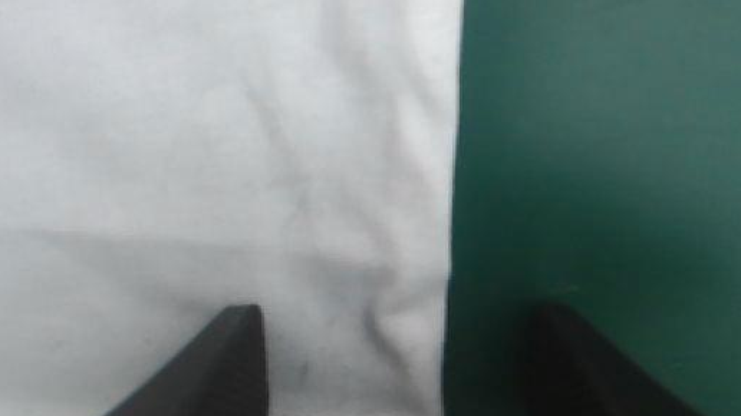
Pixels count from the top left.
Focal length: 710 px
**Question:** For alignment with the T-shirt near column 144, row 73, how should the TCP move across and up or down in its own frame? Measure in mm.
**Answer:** 39 mm left and 48 mm up

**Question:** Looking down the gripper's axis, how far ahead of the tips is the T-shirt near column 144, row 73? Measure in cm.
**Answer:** about 0.6 cm

